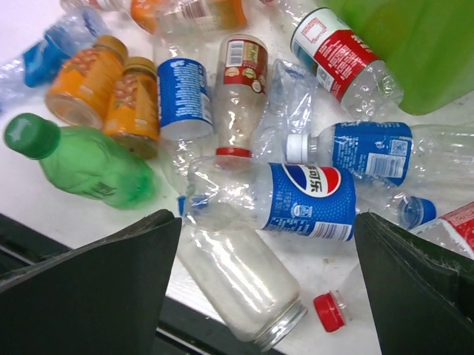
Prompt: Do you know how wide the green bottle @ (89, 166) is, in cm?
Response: Around 5.9 cm

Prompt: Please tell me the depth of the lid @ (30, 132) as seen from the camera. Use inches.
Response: Around 8.8 in

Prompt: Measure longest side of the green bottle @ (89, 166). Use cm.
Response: Around 15.0 cm

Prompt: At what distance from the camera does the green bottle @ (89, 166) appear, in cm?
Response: Around 26.7 cm

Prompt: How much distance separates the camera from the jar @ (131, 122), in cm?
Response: Around 33.3 cm

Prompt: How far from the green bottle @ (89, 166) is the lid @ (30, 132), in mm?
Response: Around 52 mm

